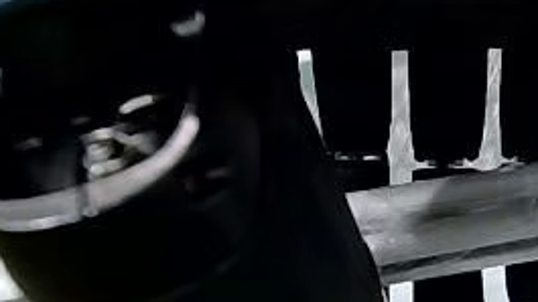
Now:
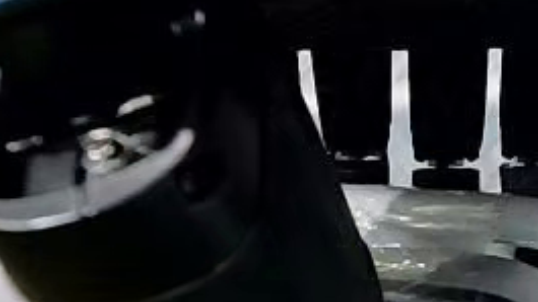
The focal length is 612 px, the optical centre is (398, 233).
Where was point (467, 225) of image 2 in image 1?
moved
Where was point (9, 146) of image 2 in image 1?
on the gripper
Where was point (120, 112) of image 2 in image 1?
on the gripper
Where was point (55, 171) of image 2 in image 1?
on the gripper
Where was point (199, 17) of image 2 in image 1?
on the gripper
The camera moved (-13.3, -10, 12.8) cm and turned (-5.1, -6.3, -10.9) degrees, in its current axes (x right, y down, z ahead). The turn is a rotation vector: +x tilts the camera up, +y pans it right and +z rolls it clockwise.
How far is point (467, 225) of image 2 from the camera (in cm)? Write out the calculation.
Same point in image 1: it moved, so can't triangulate
Depth ≈ 10.5 cm
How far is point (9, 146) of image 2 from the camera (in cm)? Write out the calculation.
Same point in image 1: it moves with the camera, so can't triangulate
Depth ≈ 6.3 cm
